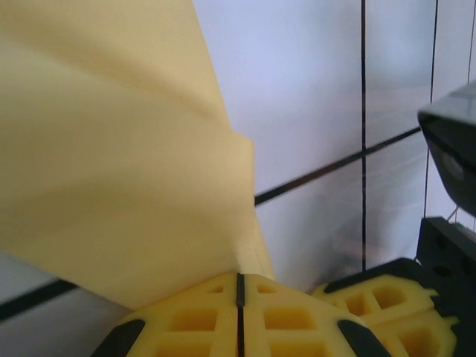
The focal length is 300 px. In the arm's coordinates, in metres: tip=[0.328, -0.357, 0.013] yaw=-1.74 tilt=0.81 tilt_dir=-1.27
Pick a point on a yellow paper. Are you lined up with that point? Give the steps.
Yellow paper: at (126, 191)
Spot straight below the gripper: (233, 283)
Offset right in the image ≈ -0.033 m
Offset up in the image ≈ 0.034 m
Image right, in the arm's axes = (cos(yaw), sin(yaw)) = (cos(-1.74), sin(-1.74)) = (-0.168, -0.986)
Image up, in the arm's axes = (-sin(yaw), cos(yaw)) = (0.986, -0.168)
Move = offset right × image right + offset up × image up = -0.033 × (-0.168, -0.986) + 0.034 × (0.986, -0.168) = (0.039, 0.027) m
Target = tip + move = (0.328, -0.357) + (0.039, 0.027) = (0.367, -0.330) m
Distance to move = √(0.039² + 0.027²) = 0.047 m
Lined up (within 0.02 m)? 0.047 ≥ 0.02, so no
